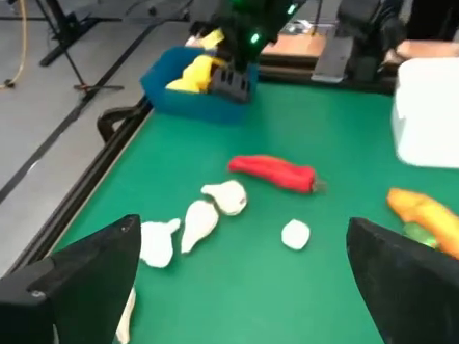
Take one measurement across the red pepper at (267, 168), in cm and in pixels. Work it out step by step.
Actual size ≈ 12.3 cm
Opposite edges: (232, 159), (317, 183)
Size in pixels = √((317 − 232)² + (183 − 159)²) = 88 px
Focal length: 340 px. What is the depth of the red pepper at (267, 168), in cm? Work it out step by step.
Depth = focal length × actual size ÷ size in pixels = 340 × 12.3 ÷ 88 = 47.5 cm
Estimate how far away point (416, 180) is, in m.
0.446
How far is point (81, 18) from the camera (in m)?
2.672
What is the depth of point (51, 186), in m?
1.650
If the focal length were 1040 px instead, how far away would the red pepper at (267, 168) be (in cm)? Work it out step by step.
Depth = focal length × actual size ÷ size in pixels = 1040 × 12.3 ÷ 88 = 145.4 cm
